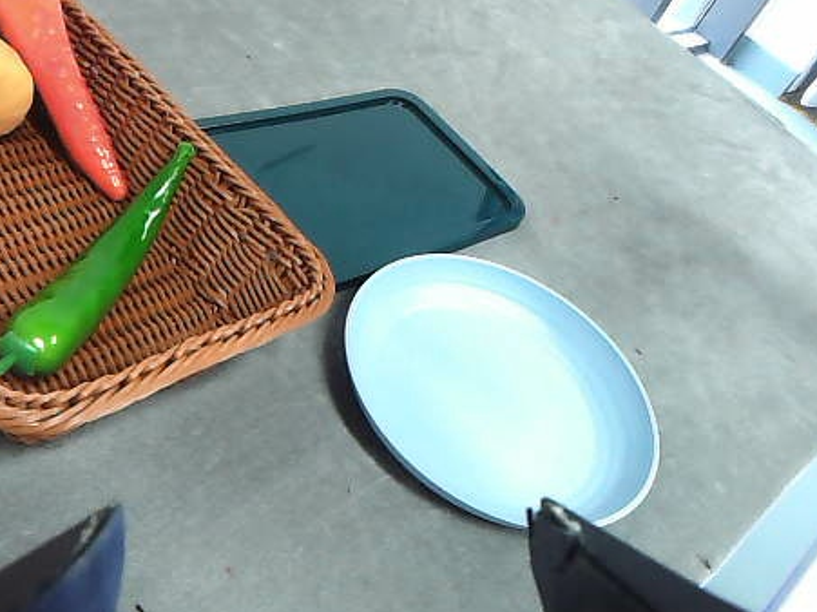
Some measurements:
Operator: If the gripper ignored the item closer to the image's bottom edge, which of the carrot or the green pepper near x=93, y=272 would it pick?
Robot: the carrot
Operator: If the two vertical halves of the frame changed places, would the carrot be found to the left of the centre line?
Robot: no
